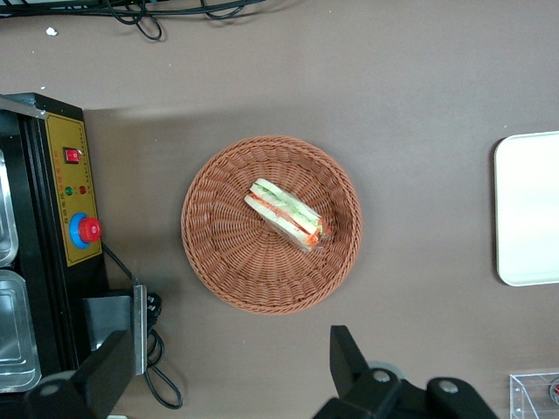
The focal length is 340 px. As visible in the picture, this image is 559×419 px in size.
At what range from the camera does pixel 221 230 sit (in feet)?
1.941

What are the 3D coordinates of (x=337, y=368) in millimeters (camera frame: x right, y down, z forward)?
(22, 60, 131)

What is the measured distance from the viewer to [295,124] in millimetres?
582

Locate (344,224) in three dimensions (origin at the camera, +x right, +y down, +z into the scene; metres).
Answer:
(0.104, 0.018, 0.564)

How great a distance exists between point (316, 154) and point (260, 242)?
0.179 m

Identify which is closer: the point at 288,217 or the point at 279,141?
the point at 288,217

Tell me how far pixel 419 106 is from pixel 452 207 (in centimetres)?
18.5

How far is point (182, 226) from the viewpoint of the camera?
54.8 cm

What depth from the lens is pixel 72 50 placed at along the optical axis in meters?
0.577

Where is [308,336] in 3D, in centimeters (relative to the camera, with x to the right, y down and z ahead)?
(4.9, 22.5, 62.2)

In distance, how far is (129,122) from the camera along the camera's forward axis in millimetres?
588

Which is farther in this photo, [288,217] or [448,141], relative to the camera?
[448,141]

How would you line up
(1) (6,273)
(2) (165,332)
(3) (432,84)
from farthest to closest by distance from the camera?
1. (2) (165,332)
2. (3) (432,84)
3. (1) (6,273)

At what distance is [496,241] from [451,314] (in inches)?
6.05

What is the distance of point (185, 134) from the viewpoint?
1.927 feet

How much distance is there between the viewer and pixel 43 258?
1.575ft

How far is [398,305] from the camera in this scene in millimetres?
612

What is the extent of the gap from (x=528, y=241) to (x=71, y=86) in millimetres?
843

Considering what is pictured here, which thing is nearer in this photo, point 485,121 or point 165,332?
point 485,121

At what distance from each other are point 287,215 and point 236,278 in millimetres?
172

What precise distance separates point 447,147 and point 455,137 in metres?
0.022

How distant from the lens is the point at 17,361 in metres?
0.513

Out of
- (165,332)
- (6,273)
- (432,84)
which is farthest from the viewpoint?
(165,332)
